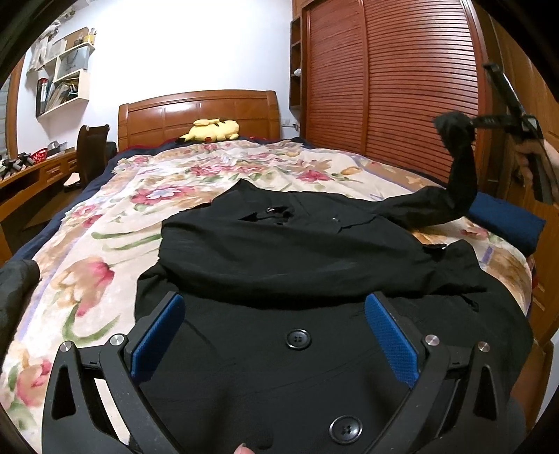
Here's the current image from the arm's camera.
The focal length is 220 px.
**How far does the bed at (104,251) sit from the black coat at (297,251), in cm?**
33.2 centimeters

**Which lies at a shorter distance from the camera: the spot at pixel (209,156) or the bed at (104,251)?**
The bed at (104,251)

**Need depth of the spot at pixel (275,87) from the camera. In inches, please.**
59.5 inches

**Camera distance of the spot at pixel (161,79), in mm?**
1166 millimeters

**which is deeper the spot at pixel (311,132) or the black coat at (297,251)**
The spot at pixel (311,132)

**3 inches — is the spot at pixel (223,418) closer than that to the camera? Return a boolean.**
False

